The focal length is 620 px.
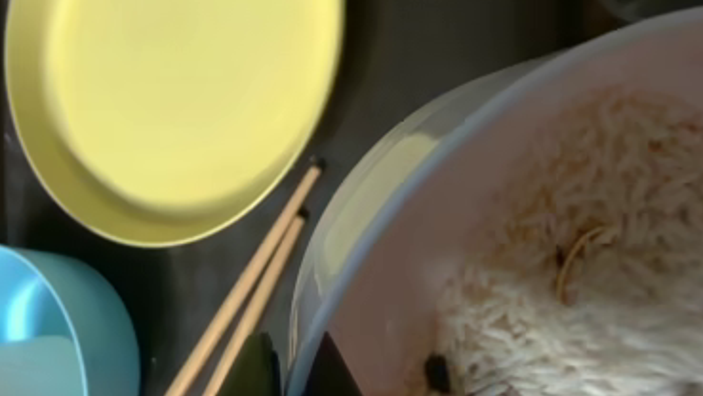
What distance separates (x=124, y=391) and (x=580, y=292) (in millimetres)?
217

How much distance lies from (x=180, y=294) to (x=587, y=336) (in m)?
0.199

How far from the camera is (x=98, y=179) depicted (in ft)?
0.948

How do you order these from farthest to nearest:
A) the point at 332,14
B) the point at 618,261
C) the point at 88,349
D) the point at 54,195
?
the point at 54,195
the point at 88,349
the point at 332,14
the point at 618,261

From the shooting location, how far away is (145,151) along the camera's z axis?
0.917ft

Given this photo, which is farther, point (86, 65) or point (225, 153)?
point (86, 65)

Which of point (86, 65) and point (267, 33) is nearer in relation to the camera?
point (267, 33)

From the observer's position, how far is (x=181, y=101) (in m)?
0.271

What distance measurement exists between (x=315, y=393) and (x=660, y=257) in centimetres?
7.7

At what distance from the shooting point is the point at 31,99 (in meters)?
0.292

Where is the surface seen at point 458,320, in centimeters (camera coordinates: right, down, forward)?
(2.0, 2.3, 12.2)

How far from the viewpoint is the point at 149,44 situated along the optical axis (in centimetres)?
27.6

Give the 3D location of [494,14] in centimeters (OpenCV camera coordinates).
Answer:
(4.9, -6.4, 21.8)

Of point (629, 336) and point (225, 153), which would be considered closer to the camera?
point (629, 336)

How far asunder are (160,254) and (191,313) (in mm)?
31

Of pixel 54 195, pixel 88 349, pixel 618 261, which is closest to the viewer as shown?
pixel 618 261

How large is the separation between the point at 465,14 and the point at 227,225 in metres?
0.120

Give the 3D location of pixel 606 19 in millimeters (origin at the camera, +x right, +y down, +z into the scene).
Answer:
(81, -57, 205)

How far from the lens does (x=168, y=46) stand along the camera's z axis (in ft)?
0.892

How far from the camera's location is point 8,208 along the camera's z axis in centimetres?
32.3

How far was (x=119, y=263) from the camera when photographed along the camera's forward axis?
292 mm

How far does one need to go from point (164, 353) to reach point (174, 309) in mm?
22

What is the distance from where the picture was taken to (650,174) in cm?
11.6
